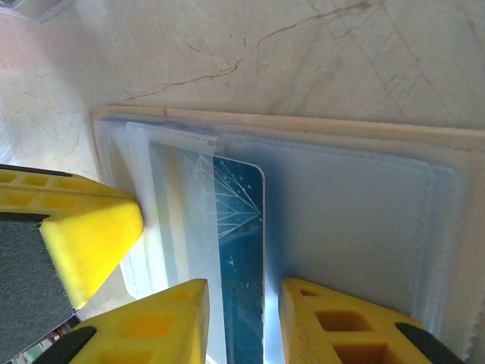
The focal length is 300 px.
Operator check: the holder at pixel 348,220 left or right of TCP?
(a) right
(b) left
(a) right
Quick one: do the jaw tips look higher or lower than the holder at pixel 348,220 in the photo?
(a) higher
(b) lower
(b) lower
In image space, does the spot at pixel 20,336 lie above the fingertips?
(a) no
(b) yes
(a) no
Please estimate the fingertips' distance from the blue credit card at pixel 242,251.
0.013 m
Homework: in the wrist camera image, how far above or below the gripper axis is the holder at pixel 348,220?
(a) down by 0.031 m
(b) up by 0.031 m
(b) up by 0.031 m
